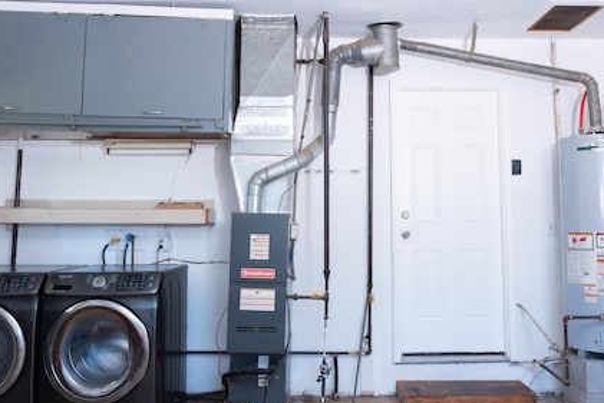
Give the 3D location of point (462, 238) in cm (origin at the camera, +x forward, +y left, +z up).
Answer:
(389, -114, -26)

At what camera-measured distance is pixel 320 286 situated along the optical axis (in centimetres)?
385

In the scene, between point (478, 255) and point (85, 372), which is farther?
point (478, 255)

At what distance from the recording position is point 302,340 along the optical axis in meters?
3.83

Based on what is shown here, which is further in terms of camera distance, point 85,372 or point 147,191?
point 147,191

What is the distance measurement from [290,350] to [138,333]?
1.14m

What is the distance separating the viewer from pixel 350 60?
3644 mm

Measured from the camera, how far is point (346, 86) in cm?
390

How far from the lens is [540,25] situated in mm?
3636

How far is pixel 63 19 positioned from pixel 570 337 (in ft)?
12.2

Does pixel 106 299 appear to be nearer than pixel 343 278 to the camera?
Yes

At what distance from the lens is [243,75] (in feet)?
11.5

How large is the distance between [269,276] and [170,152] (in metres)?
1.23

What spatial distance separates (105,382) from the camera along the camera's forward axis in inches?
123

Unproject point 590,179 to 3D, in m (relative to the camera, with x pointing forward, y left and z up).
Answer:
(3.36, -1.80, 0.13)

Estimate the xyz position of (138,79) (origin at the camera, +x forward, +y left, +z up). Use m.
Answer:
(3.40, 0.99, 0.74)

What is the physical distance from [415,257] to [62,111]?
247cm

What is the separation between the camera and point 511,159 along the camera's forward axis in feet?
12.7

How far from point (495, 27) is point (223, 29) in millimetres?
1863

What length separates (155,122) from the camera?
3423 mm

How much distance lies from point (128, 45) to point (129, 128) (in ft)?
1.66
